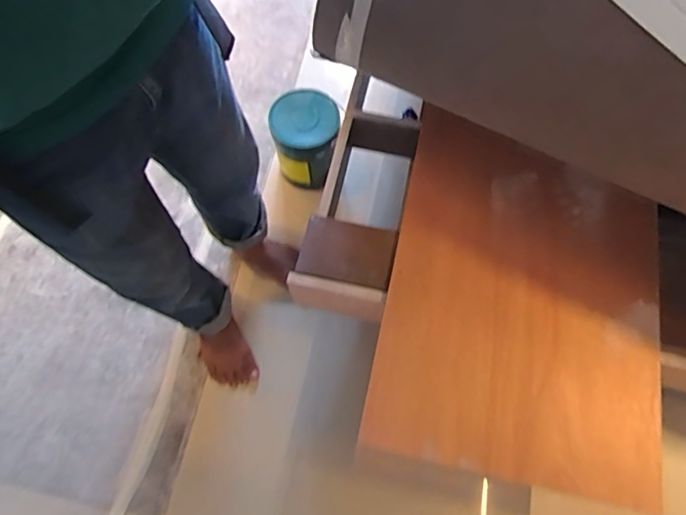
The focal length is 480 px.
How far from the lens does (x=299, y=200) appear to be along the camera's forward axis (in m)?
1.304

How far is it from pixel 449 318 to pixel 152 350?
70.7cm

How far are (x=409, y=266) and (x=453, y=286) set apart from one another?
0.280ft

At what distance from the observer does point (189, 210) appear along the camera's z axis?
124.1 centimetres

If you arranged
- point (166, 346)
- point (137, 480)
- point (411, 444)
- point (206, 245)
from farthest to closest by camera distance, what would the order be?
point (206, 245)
point (166, 346)
point (137, 480)
point (411, 444)

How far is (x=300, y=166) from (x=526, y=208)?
1.851 ft

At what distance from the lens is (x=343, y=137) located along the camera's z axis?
100.4 centimetres

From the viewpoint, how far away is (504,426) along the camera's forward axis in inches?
29.35

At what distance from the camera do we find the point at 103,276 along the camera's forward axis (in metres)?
0.658

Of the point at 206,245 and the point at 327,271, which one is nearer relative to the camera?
the point at 327,271

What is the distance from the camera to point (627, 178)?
705 millimetres

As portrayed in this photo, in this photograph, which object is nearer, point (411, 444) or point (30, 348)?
point (411, 444)

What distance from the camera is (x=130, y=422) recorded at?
1.067m

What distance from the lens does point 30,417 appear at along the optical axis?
1.053 metres

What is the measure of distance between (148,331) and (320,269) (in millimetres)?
521

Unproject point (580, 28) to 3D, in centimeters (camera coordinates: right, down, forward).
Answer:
(24.6, -23.6, 49.2)

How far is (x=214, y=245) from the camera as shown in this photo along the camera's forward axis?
4.099 feet

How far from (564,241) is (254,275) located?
706 mm

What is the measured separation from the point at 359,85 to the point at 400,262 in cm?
42.4

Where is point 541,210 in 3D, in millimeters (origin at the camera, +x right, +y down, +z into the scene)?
(374, -89, 900)

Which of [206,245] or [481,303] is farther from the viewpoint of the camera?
[206,245]

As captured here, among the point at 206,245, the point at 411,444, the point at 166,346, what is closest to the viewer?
the point at 411,444

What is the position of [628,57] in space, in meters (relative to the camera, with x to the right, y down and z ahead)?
(0.295, -0.207, 0.492)
